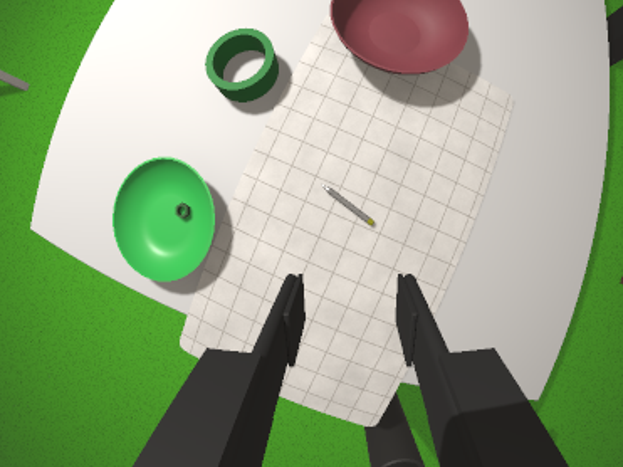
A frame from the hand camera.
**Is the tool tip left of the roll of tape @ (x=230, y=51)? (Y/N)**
N

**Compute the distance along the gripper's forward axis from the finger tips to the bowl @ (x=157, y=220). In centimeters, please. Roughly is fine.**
28 cm

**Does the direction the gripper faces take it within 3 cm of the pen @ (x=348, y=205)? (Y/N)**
Y

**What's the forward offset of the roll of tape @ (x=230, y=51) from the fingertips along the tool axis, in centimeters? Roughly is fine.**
33 cm

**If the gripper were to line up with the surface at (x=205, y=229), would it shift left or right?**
left

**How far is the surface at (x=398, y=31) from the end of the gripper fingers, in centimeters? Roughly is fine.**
45 cm

